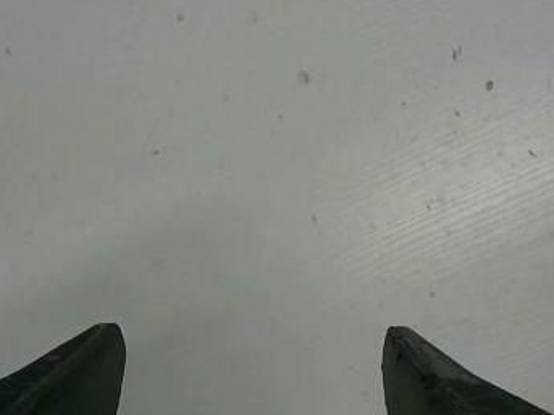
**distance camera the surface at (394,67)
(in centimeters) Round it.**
About 38 cm.

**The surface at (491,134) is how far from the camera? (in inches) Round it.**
About 15 in.

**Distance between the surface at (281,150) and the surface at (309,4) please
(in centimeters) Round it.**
About 9 cm.

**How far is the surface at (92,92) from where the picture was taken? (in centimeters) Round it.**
About 38 cm.

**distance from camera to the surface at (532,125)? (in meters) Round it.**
About 0.37 m.

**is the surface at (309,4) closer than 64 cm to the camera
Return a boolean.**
True

